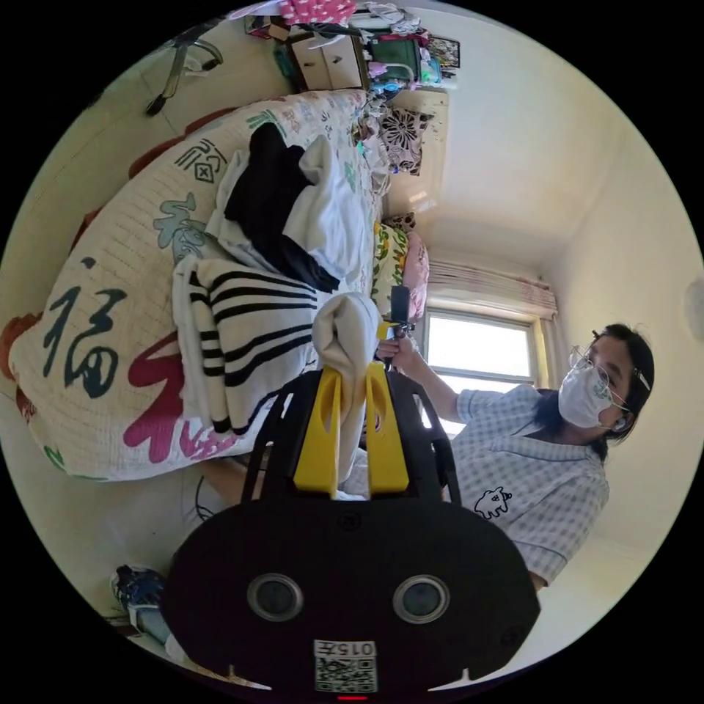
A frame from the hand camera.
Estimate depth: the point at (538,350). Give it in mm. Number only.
2097
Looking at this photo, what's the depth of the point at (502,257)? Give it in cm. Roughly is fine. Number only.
231
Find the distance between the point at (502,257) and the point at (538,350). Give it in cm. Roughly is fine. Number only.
141
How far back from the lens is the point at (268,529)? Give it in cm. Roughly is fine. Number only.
4
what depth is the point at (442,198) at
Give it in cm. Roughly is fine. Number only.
180
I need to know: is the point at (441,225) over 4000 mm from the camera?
no
